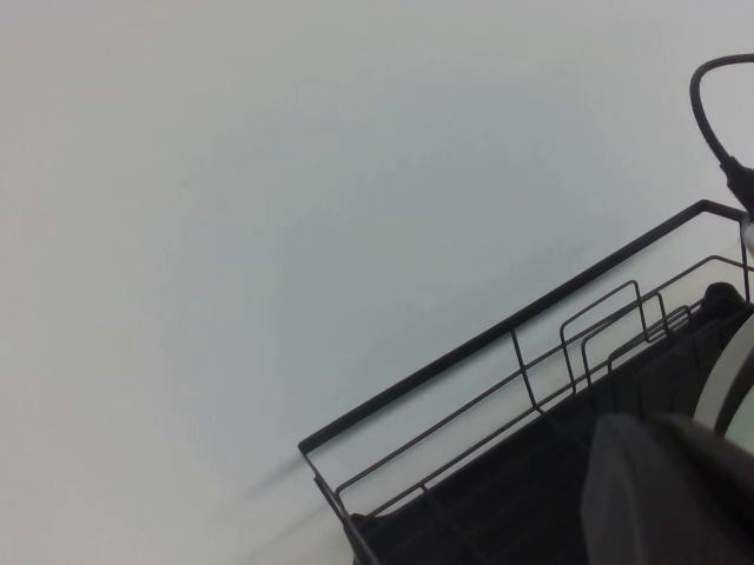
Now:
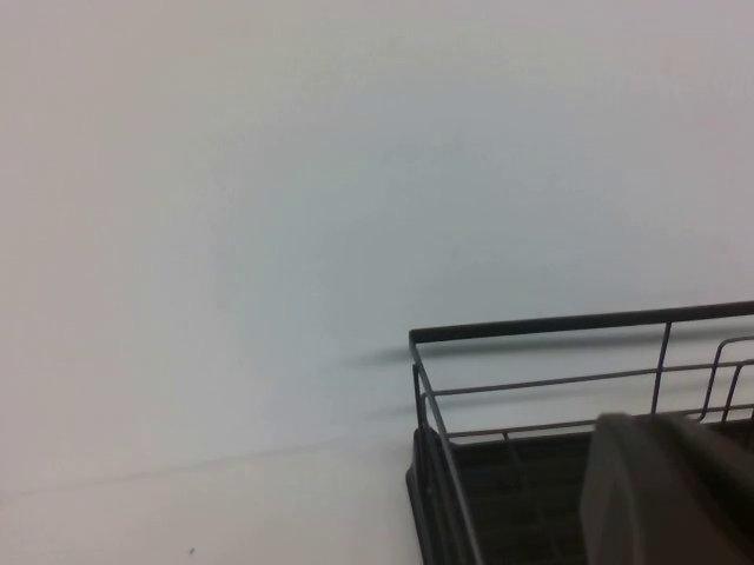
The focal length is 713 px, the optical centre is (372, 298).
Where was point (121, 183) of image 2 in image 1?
out of view
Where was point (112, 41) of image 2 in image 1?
out of view
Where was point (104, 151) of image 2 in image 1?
out of view
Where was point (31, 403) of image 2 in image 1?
out of view
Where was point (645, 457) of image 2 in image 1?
on the gripper
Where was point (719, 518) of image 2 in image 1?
on the gripper
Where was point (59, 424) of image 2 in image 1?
out of view
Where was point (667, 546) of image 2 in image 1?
on the gripper
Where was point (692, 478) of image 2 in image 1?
on the gripper
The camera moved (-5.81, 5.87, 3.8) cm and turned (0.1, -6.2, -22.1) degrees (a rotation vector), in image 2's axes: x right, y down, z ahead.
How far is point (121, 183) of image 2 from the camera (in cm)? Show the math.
In image 1: out of view, so can't triangulate
Estimated depth ≈ 48.8 cm
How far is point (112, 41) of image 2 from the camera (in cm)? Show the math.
In image 1: out of view, so can't triangulate
Estimated depth ≈ 45.4 cm
